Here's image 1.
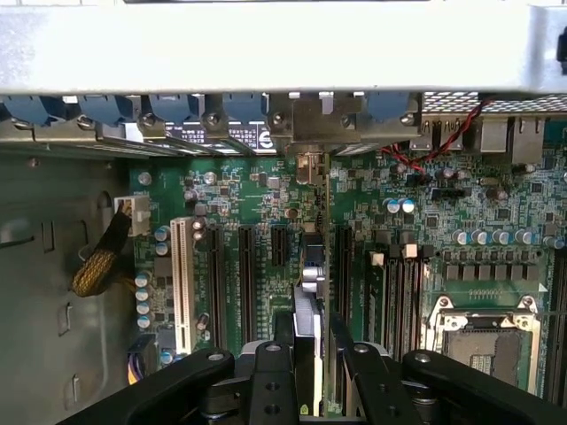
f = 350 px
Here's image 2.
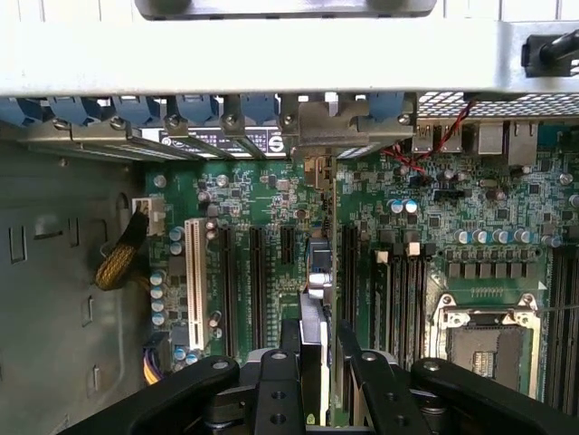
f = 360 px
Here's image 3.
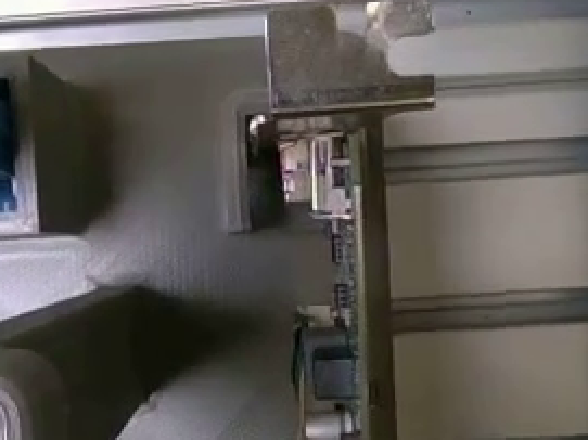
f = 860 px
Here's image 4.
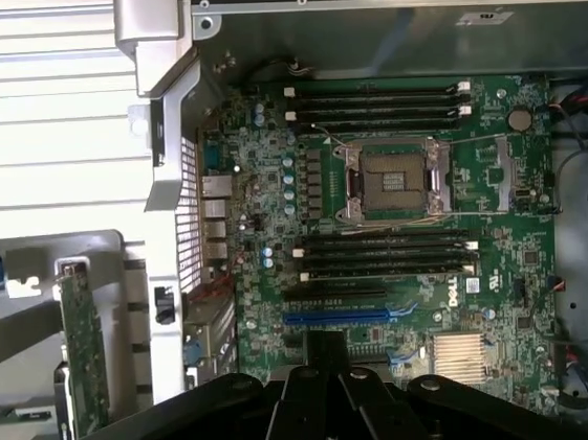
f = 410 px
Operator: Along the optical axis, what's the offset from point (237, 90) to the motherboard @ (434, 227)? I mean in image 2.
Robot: Approx. 153 mm.
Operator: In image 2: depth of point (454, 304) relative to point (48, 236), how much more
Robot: Approx. 87 mm.
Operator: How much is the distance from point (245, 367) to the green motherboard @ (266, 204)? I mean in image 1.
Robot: Approx. 130 mm.
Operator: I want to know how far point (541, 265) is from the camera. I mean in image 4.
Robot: Approx. 362 mm.
